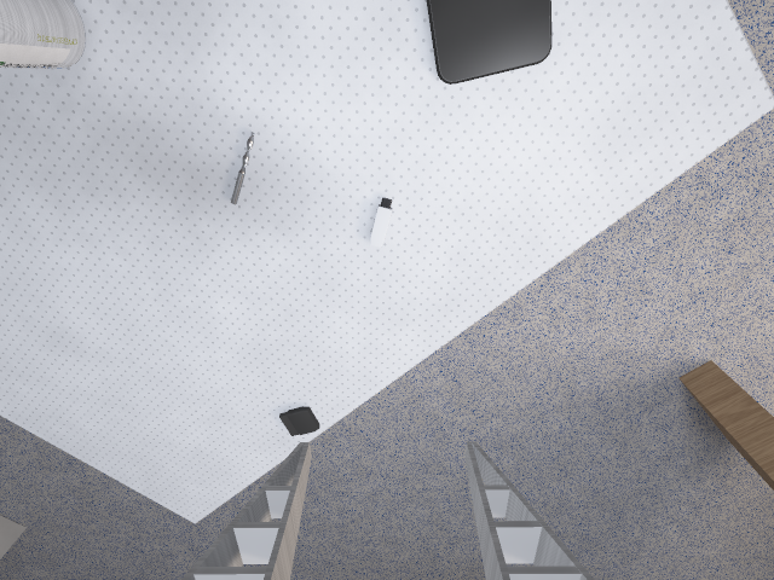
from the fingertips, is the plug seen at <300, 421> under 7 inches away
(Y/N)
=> N.
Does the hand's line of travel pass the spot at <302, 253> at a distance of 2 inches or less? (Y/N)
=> N.
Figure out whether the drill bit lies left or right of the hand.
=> Left for the drill bit.
